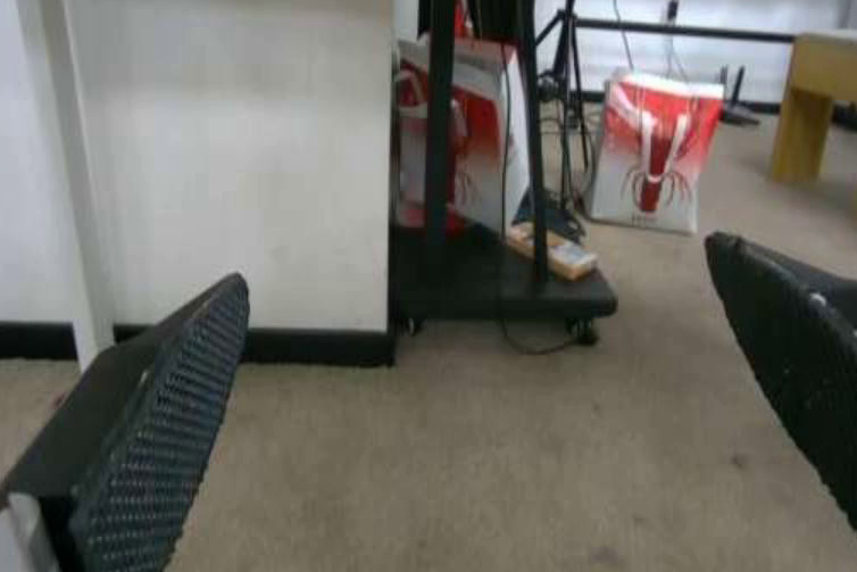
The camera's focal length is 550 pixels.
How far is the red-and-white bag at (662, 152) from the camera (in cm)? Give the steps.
Actual size ~ 27.1 cm
Opposite edges: (597, 141), (704, 160)
Size in the image = sqrt((704 - 597)**2 + (160 - 141)**2) = 109 px
Distance = focal length * actual size / size in the image = 550 * 27.1 / 109 = 136.7 cm
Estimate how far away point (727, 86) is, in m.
2.956
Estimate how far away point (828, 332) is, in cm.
7.9
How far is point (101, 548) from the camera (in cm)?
7.0
